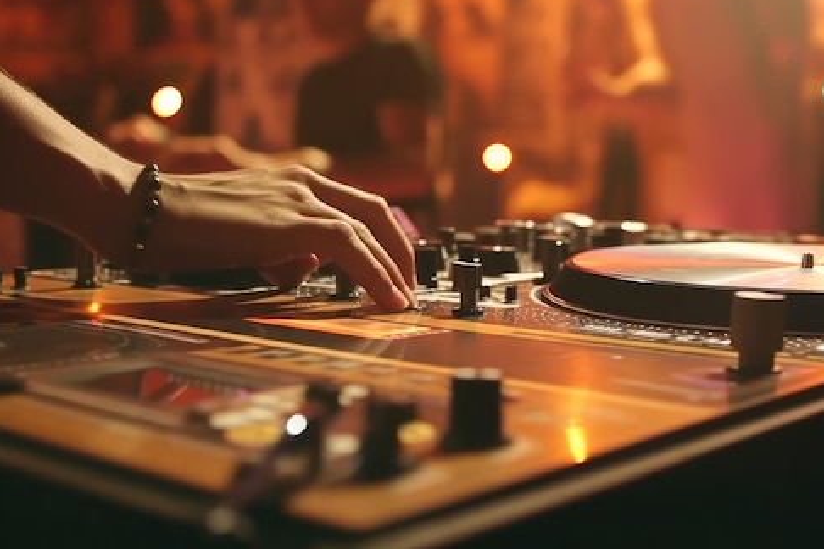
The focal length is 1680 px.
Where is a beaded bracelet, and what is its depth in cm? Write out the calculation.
Pixel: (148, 209)
Opposite edges: (134, 268), (153, 163)
Apparent span = sqrt((153 - 134)^2 + (268 - 163)^2) = 107 px
Real span: about 5.7 cm
Depth = focal length * real span / apparent span = 1680 * 5.7 / 107 = 89.5 cm
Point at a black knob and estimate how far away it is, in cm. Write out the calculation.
Pixel: (384, 438)
Opposite edges: (372, 480), (395, 399)
Apparent span = sqrt((395 - 372)^2 + (480 - 399)^2) = 84 px
Real span: about 3.0 cm
Depth = focal length * real span / apparent span = 1680 * 3.0 / 84 = 60.0 cm
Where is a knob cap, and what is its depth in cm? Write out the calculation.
Pixel: (757, 331)
Opposite edges: (753, 375), (760, 292)
Apparent span = sqrt((760 - 753)^2 + (375 - 292)^2) = 83 px
Real span: about 3.7 cm
Depth = focal length * real span / apparent span = 1680 * 3.7 / 83 = 74.9 cm
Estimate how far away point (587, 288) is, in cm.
95.4
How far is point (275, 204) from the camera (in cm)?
93.0
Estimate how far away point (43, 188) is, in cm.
86.7
